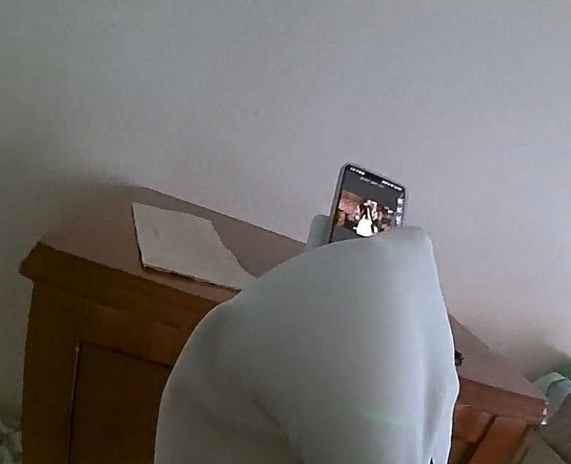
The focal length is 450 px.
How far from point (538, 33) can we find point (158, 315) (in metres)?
0.794

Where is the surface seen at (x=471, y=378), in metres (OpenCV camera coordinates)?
(0.160, 0.123, 0.344)

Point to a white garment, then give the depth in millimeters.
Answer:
[325, 412], 86 millimeters

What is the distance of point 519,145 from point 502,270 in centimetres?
23.7

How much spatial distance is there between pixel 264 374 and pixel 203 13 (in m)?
0.672

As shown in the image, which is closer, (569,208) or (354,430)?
(354,430)

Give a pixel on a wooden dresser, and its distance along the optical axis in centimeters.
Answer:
(78,354), 32.1 centimeters

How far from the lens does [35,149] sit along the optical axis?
2.112 ft

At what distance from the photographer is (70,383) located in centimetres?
31.8

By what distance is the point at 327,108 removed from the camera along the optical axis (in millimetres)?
681

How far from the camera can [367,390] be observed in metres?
0.086

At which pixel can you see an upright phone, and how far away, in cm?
(369,205), 43.7 cm

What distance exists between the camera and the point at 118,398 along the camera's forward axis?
333 mm

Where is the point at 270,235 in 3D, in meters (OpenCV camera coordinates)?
(-0.022, 0.005, 0.663)

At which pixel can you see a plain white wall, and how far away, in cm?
(369, 12), 65.8 cm

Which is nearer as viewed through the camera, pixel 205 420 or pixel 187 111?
pixel 205 420

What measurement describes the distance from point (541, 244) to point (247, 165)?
1.840 feet

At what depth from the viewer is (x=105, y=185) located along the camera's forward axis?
66.7 centimetres

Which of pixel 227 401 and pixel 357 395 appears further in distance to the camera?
pixel 227 401

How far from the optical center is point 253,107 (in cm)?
67.1

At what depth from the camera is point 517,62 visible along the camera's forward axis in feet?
2.265
